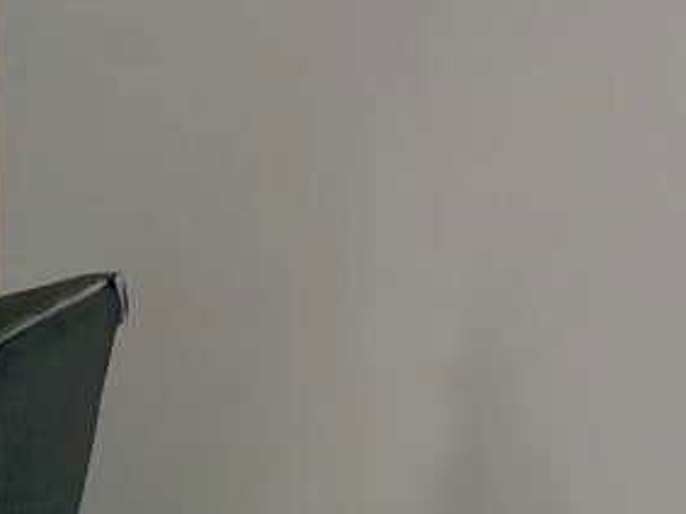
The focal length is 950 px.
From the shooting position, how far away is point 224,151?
0.249 metres

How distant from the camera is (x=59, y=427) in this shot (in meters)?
0.088

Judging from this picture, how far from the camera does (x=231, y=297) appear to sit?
0.210 metres

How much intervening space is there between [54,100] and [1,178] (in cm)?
3.4

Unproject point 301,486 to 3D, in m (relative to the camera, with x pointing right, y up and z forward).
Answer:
(-0.007, -0.041, 0.176)

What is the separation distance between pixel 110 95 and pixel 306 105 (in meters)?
0.053

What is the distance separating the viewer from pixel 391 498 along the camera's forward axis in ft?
0.577

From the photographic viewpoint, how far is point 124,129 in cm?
25.1

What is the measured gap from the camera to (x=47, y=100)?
256 millimetres

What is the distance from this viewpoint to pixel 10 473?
3.02 inches

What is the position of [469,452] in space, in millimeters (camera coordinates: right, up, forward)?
(25, -37, 184)

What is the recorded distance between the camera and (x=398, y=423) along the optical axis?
0.188 meters

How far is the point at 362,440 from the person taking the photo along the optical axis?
0.606 ft

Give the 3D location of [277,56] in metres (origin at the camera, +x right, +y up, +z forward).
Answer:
(-0.019, 0.060, 0.286)

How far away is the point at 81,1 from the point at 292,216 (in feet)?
0.385
